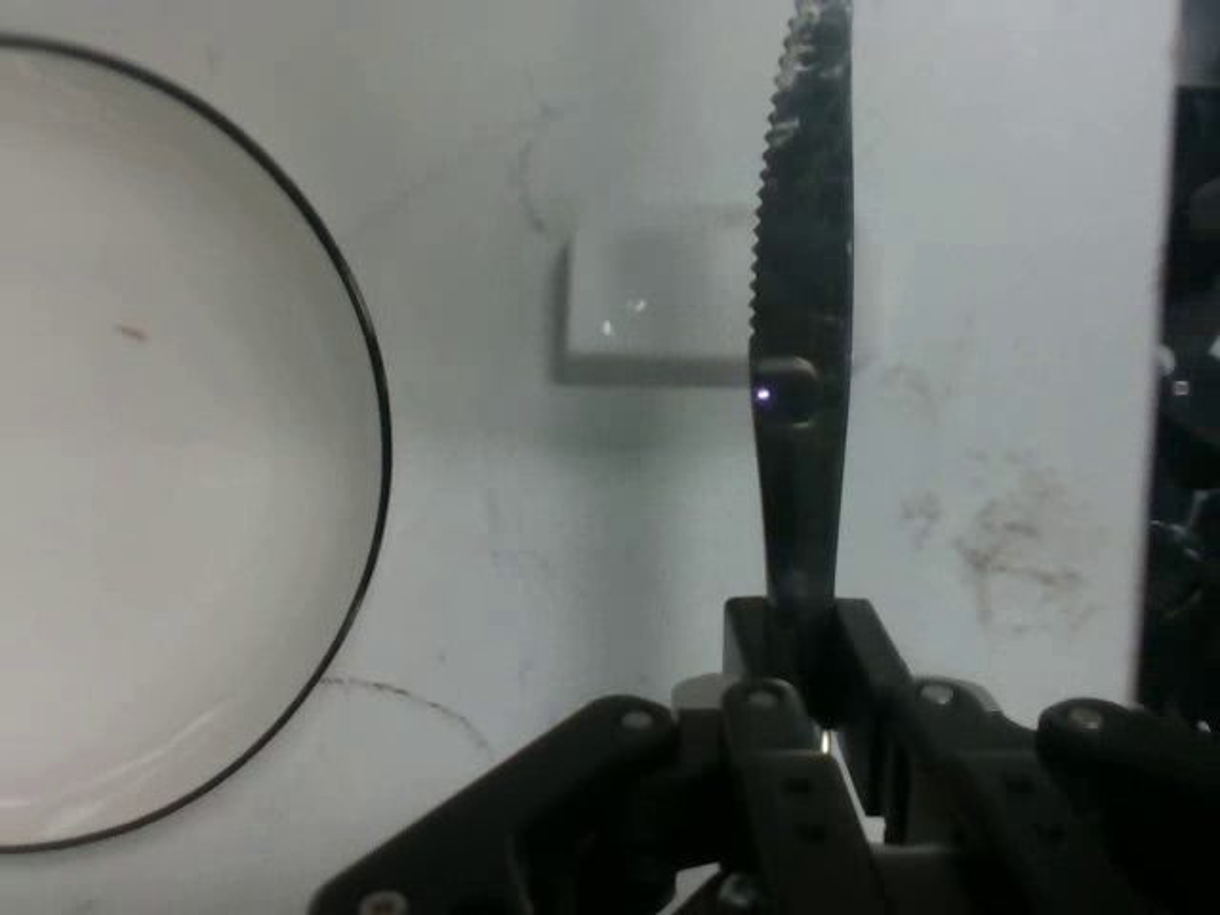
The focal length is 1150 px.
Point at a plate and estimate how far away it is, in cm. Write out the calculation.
Pixel: (153, 439)
Endpoints: (195, 98), (195, 797)
Size in pixels = 797 − 98 = 699 px
Actual size ≈ 16.0 cm
Distance = focal length × actual size / size in pixels = 1150 × 16.0 / 699 = 26.3 cm
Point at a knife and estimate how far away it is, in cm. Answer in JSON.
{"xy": [803, 248], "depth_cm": 16.7}
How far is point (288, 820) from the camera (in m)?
0.280
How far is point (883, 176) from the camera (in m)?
0.272
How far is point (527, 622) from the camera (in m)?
0.278
